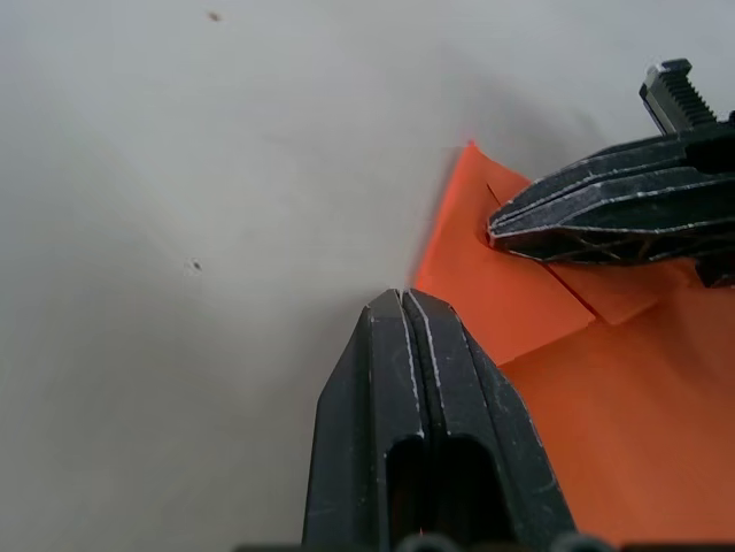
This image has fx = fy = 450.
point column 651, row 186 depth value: 11 cm
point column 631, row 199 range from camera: 11 cm
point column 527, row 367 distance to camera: 11 cm
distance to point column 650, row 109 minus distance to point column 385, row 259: 4 cm
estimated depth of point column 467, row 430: 6 cm
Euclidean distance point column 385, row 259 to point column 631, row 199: 6 cm
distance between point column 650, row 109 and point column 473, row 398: 14 cm
